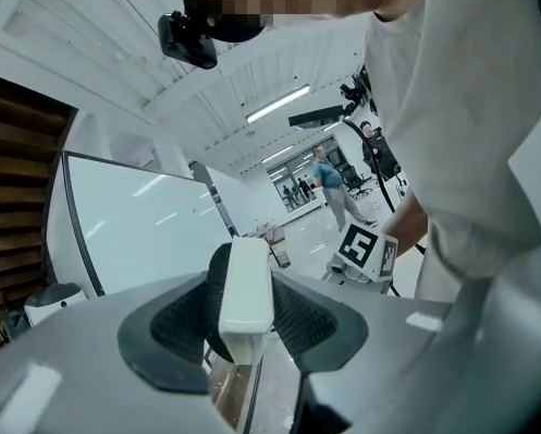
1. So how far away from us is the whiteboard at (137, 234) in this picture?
~49.2 cm
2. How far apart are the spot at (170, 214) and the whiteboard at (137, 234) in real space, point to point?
~26.9 cm
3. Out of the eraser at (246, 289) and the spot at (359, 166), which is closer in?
the eraser at (246, 289)
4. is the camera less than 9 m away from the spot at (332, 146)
yes
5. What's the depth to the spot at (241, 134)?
~311.0 cm
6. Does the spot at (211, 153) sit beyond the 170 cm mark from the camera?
yes
